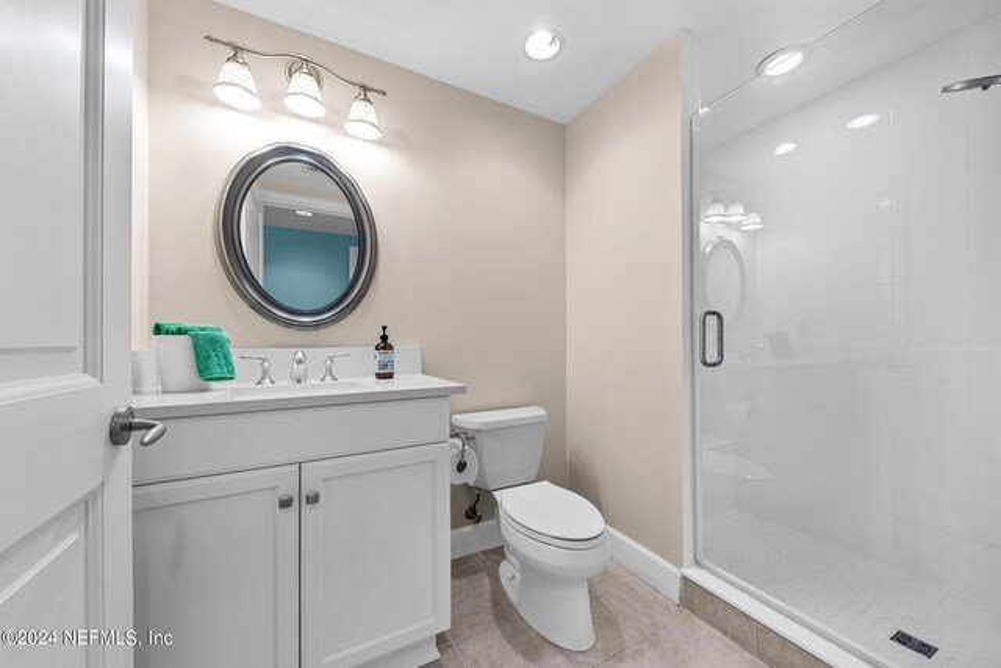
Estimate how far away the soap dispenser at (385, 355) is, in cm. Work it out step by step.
Opposite edges: (383, 325), (384, 379)
Physical size ≈ 21.8 cm
Apparent size = √((384 − 383)² + (379 − 325)²) = 54 px
Focal length ≈ 390 px
Distance from the camera = focal length × physical size ÷ apparent size = 390 × 21.8 ÷ 54 = 157.4 cm
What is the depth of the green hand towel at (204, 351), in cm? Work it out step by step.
Opposite edges: (170, 321), (232, 380)
Physical size ≈ 26.3 cm
Apparent size = √((232 − 170)² + (380 − 321)²) = 86 px
Distance from the camera = focal length × physical size ÷ apparent size = 390 × 26.3 ÷ 86 = 119.3 cm
